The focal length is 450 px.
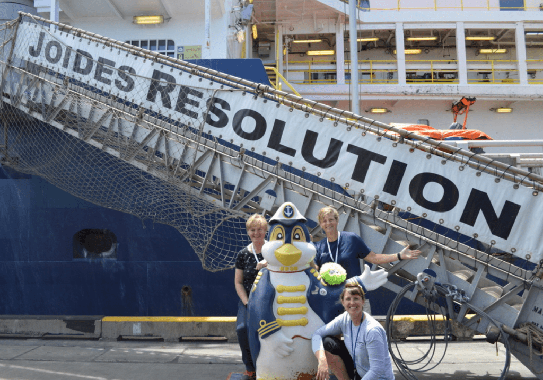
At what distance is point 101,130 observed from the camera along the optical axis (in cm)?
653

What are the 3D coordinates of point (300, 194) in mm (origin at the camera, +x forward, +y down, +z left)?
(5199, 55, -335)

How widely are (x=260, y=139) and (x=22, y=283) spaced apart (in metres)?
5.90

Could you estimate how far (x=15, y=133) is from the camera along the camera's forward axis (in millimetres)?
7965

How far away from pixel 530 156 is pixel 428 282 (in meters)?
4.47

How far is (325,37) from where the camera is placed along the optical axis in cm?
1780

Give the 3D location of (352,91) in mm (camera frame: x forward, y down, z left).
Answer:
(10867, -2380, -1975)

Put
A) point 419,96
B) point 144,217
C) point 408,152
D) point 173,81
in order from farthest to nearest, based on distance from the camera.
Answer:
1. point 419,96
2. point 144,217
3. point 173,81
4. point 408,152

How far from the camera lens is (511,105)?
14.5 m

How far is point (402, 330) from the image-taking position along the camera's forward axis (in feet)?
21.4

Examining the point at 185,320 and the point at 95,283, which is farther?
the point at 95,283

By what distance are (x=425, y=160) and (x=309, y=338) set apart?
2.35 m

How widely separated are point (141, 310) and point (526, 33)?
16.3m

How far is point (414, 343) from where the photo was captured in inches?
261

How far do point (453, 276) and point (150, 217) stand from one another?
5.00m

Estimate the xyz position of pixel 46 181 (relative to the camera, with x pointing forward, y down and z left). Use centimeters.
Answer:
(851, -16, 428)

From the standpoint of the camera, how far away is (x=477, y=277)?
443 centimetres

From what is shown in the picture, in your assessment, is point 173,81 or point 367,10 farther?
point 367,10

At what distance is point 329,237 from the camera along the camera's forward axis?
405 cm

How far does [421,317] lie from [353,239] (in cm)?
331

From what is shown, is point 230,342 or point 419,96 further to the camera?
point 419,96

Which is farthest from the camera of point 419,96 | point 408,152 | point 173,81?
point 419,96

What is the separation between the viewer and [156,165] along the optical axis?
6.04 metres
